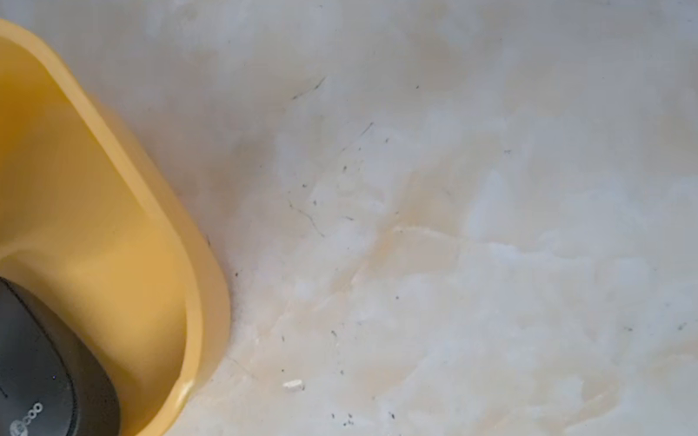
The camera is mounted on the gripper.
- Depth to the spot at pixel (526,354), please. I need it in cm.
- approximately 23 centimeters
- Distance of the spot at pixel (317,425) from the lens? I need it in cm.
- approximately 24 centimeters
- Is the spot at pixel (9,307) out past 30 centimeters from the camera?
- no
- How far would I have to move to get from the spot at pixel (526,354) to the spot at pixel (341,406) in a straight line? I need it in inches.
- approximately 3 inches
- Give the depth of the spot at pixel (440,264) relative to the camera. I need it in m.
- approximately 0.24 meters
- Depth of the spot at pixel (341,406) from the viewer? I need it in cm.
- approximately 24 centimeters
